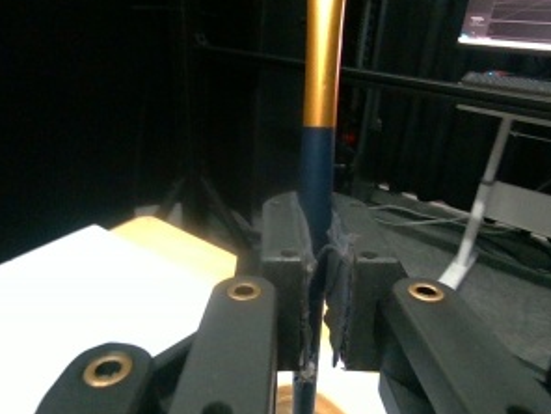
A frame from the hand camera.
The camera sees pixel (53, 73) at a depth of 1.09 metres.
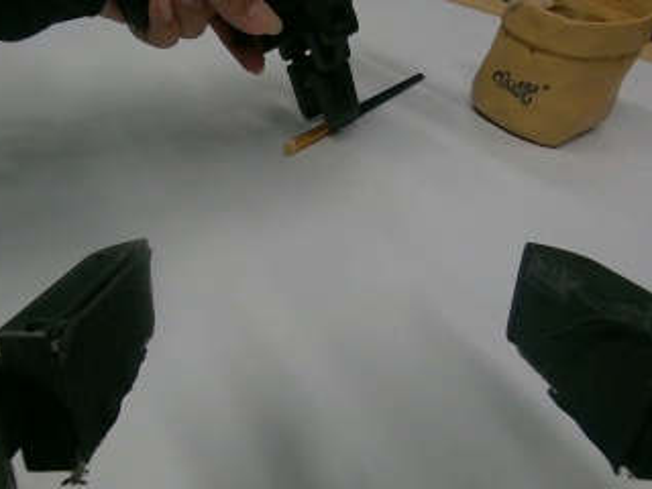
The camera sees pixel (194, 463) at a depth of 0.16 metres.
